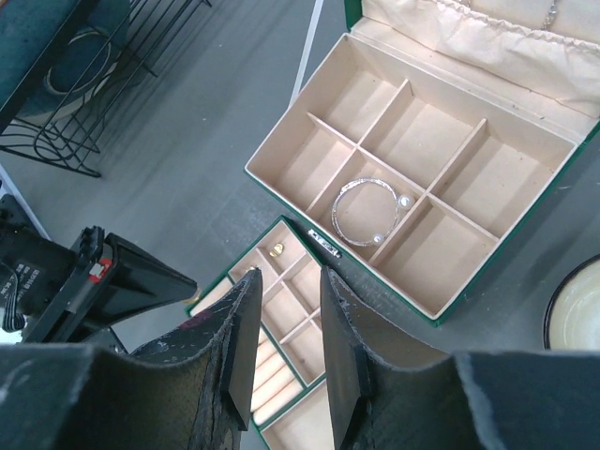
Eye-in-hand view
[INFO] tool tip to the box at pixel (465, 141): 0.24 metres
